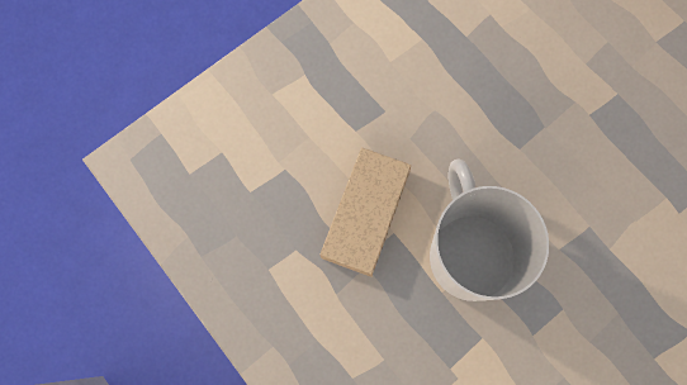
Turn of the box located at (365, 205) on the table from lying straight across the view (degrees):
69
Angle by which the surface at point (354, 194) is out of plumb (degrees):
90
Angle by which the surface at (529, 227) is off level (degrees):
88
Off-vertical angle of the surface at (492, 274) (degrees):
90
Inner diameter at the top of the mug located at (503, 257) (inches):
3.0
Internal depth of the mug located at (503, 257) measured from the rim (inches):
3.5
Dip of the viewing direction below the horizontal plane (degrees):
77
